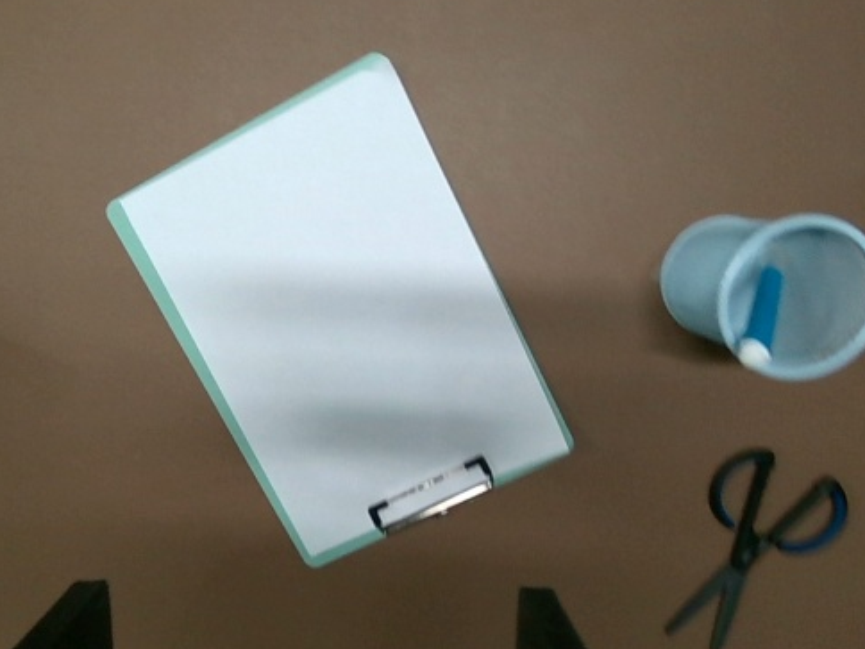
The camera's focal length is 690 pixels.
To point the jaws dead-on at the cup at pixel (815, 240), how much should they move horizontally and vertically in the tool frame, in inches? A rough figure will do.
right by 11, then up by 4
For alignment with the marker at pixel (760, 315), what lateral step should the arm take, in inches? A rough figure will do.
right by 9
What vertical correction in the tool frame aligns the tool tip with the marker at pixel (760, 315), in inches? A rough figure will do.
up by 2
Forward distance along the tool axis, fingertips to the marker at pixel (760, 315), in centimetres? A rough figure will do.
23
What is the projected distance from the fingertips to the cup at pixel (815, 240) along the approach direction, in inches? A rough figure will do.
10
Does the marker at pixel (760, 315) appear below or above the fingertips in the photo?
above
